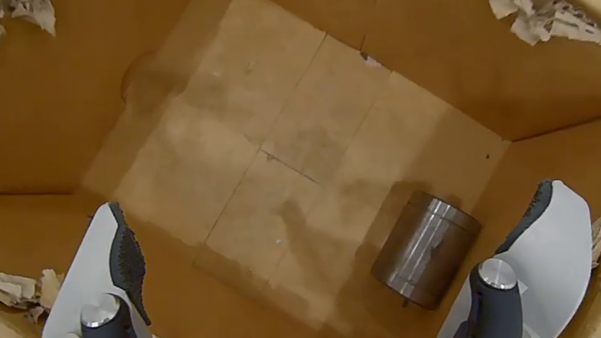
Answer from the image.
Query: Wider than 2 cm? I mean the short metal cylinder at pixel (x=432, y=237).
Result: Yep
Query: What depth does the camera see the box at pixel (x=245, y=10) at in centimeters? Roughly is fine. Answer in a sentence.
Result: That's 30 cm.
